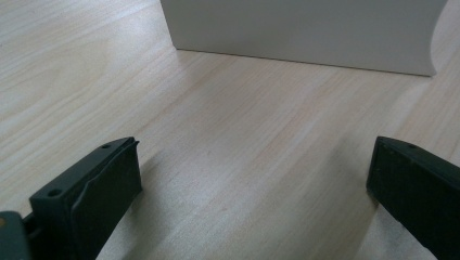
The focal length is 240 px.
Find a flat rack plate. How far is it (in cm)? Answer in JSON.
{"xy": [304, 33], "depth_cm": 11.4}
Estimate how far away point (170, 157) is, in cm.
10.4
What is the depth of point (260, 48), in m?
0.12
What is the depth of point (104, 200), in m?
0.07
